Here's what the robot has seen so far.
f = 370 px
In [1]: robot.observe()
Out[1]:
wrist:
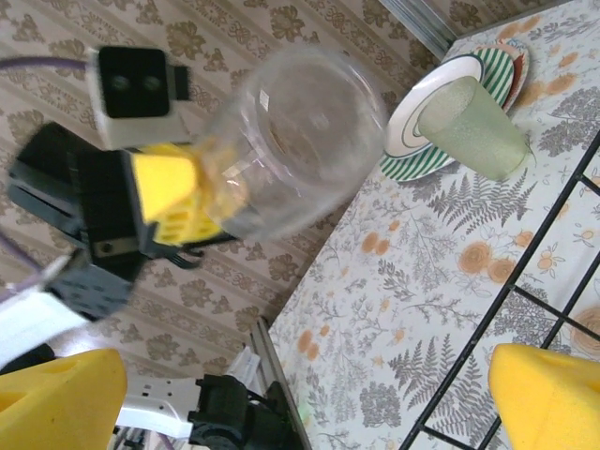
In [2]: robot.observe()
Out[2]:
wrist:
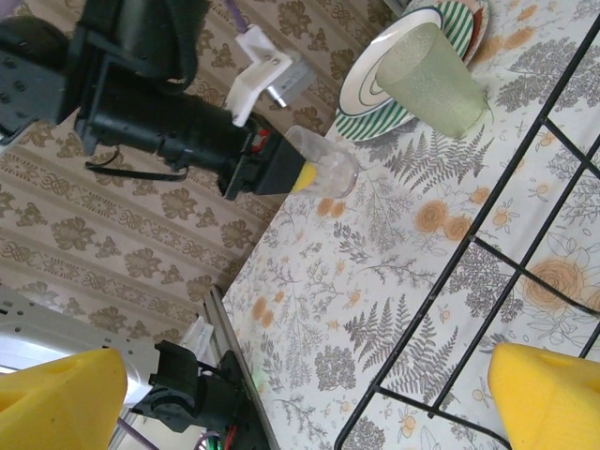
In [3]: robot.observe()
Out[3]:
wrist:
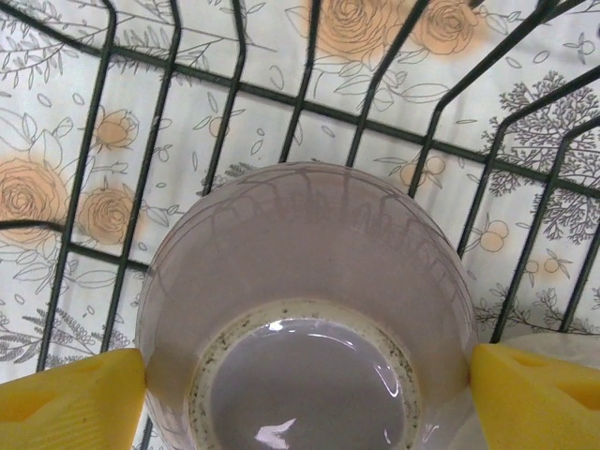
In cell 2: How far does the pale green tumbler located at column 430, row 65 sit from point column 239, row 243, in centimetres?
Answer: 55.1
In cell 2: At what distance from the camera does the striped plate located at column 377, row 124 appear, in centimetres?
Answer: 53.5
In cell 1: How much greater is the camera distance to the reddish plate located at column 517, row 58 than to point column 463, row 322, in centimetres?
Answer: 12.6
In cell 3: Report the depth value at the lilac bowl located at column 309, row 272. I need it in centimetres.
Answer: 8.5
